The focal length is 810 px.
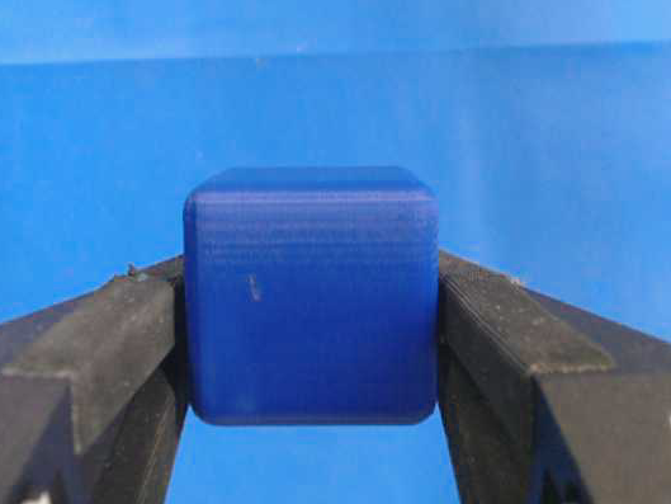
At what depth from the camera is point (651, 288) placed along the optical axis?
0.353 metres

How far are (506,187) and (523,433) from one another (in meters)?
0.257

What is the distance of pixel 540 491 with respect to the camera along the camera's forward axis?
0.304ft

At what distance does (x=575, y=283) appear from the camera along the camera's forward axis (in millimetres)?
351

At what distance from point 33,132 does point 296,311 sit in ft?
0.793

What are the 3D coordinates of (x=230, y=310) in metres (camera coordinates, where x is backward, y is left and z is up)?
(-0.128, 0.017, -0.009)

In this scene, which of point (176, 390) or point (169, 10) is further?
point (169, 10)

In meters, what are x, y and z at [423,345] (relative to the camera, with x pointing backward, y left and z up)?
(-0.131, -0.014, -0.015)

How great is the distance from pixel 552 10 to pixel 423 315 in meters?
0.248

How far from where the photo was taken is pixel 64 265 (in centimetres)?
33.6

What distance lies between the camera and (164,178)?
0.336 meters

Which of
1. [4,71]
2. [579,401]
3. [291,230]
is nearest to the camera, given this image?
[579,401]

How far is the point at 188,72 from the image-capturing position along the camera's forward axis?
1.088ft

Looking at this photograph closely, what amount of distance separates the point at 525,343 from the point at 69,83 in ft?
0.900

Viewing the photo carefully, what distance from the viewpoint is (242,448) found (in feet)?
1.146

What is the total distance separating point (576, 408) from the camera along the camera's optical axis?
0.293ft

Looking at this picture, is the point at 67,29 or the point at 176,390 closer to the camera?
the point at 176,390

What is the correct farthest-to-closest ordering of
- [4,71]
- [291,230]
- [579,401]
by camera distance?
1. [4,71]
2. [291,230]
3. [579,401]

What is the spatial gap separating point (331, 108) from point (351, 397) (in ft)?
0.729

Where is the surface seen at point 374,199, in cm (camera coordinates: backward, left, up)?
(-12.7, -0.6, 0.8)

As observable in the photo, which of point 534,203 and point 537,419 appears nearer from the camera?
point 537,419

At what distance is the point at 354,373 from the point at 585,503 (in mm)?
56

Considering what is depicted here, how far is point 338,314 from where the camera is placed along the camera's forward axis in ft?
0.422
